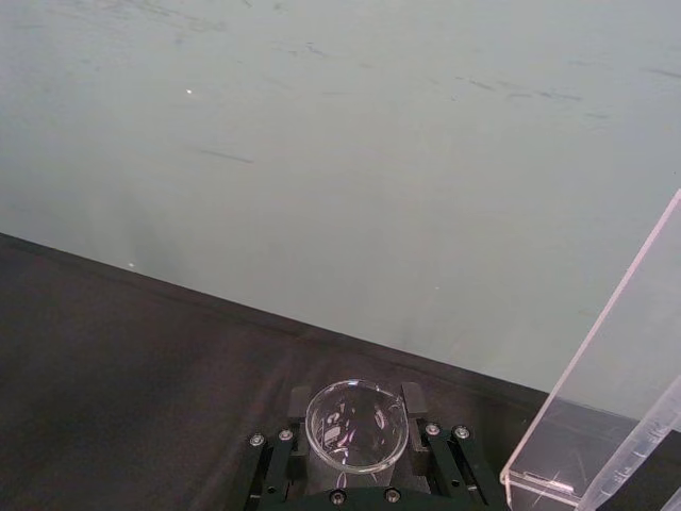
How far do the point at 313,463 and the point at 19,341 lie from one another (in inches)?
9.02

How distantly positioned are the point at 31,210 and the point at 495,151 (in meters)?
0.86

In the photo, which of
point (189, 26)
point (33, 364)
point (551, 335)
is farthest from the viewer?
point (551, 335)

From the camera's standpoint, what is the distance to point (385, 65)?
547 mm

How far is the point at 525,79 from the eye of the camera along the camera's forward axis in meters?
0.51

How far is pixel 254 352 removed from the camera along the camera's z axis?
0.942ft

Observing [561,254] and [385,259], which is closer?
[561,254]

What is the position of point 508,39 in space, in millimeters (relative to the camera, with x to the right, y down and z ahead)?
(203, -260, 498)

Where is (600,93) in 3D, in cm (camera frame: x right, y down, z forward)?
(31.5, -19.7, 49.9)

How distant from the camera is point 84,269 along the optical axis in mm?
326

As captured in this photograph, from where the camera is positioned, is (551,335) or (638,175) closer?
(638,175)

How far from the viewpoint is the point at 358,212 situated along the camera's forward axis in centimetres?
66.5

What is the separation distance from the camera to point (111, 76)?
0.65m

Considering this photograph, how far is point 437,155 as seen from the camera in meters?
0.59

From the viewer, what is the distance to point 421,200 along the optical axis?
62.8 cm

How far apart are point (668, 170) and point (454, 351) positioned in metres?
0.42

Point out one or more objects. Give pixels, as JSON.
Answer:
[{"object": "tall clear acrylic stand", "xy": [602, 415]}, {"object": "beaker", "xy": [356, 427]}]

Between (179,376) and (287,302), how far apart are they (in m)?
0.54
